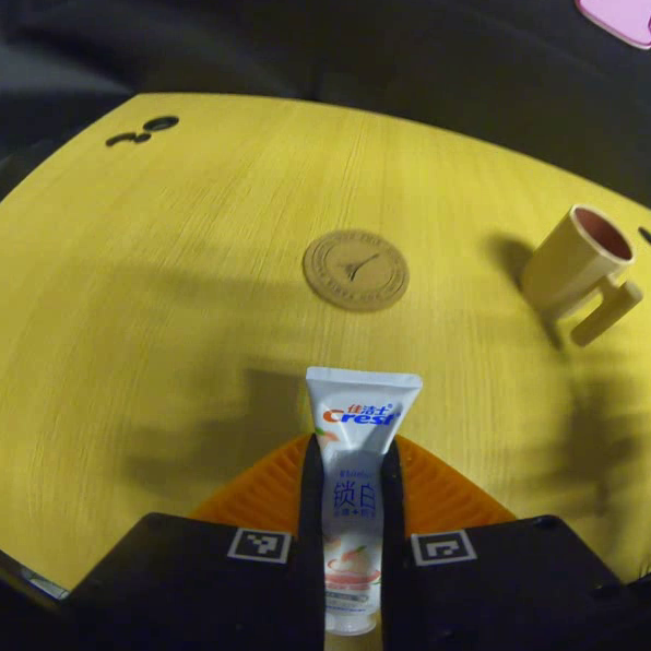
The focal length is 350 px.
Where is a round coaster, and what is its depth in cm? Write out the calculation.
Position in the image: (355, 264)
Opposite edges: (304, 270), (407, 270)
Apparent size = 407 - 304 = 103 px
Real size ~ 9.1 cm
Distance from the camera = focal length * real size / apparent size = 350 * 9.1 / 103 = 30.9 cm
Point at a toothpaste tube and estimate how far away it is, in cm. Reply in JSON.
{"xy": [360, 401], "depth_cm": 12.9}
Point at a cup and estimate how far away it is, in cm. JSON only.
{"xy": [583, 257], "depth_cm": 24.4}
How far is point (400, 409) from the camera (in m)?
0.129
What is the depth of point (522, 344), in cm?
28.4
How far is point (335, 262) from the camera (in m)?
0.297
